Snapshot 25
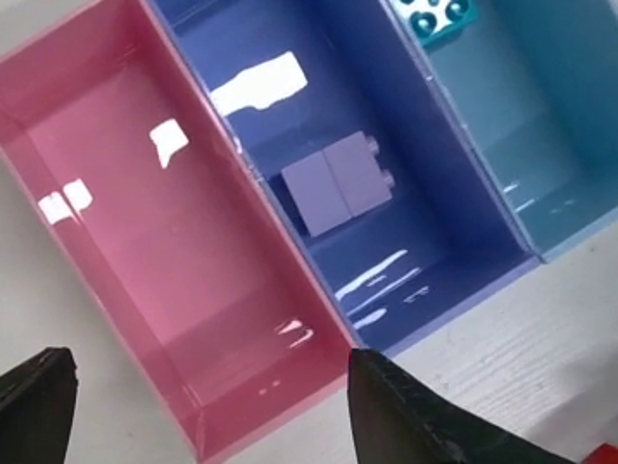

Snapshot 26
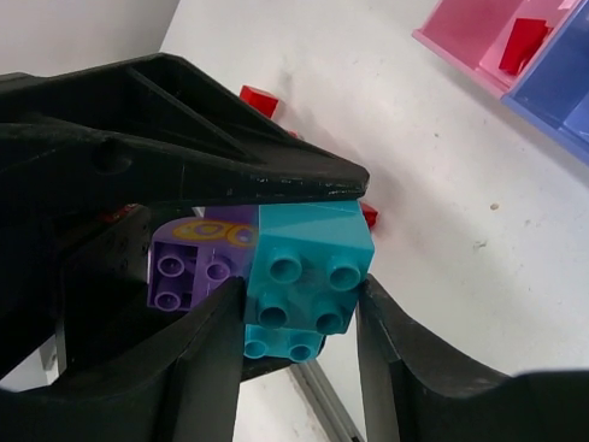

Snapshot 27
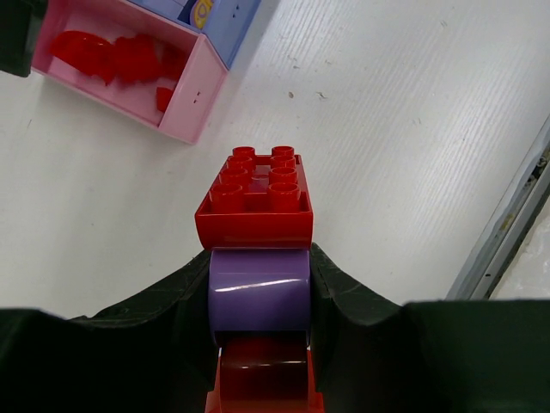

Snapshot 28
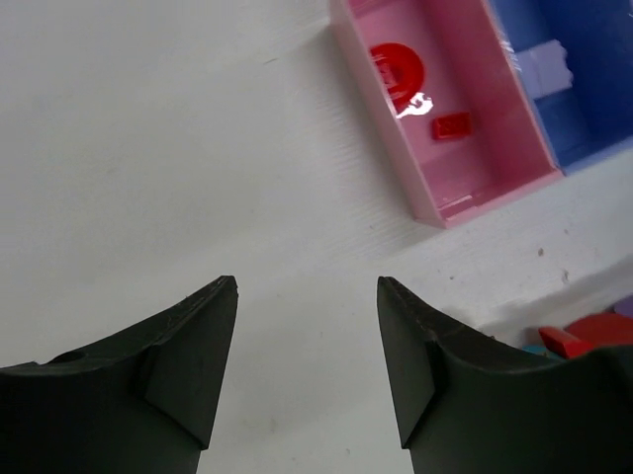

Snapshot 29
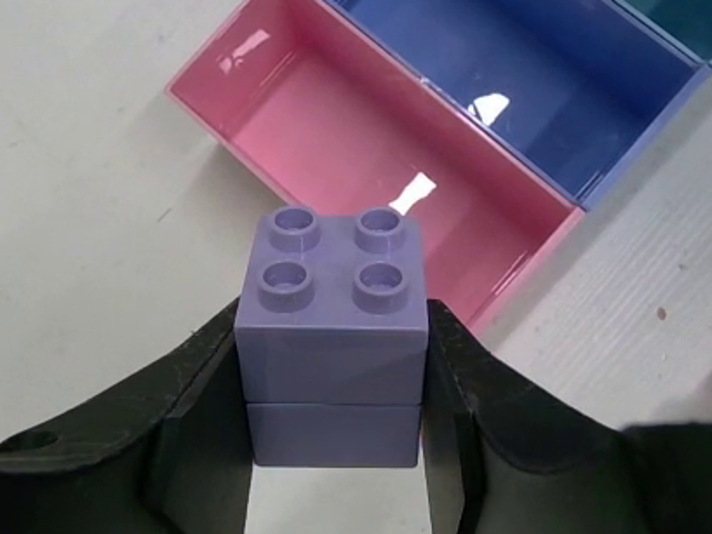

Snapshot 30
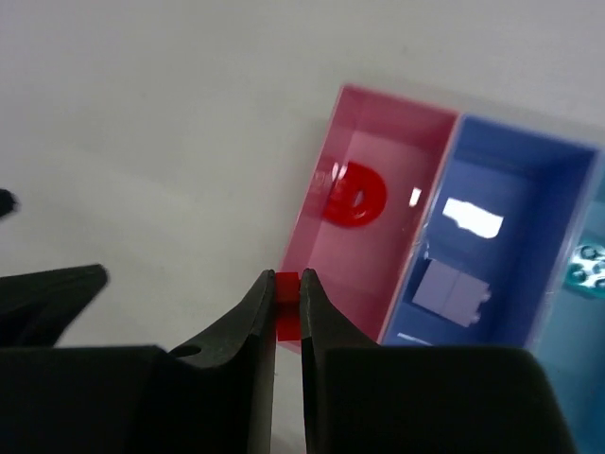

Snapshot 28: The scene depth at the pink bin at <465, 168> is 289 mm.
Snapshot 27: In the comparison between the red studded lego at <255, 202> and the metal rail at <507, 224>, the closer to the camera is the red studded lego.
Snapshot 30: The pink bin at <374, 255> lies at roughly 286 mm from the camera.
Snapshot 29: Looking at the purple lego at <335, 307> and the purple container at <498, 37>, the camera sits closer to the purple lego.
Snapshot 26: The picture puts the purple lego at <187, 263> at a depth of 172 mm.
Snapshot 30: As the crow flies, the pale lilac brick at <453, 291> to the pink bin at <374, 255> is 65 mm.
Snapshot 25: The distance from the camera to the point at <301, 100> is 318 mm.
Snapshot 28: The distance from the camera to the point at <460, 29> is 249 mm.
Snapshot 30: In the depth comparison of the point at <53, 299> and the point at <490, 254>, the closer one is the point at <53, 299>.
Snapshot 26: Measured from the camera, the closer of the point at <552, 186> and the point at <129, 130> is the point at <129, 130>.
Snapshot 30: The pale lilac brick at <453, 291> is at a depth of 243 mm.
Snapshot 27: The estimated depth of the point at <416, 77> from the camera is 291 mm.
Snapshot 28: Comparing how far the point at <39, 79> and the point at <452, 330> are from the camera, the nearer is the point at <452, 330>.
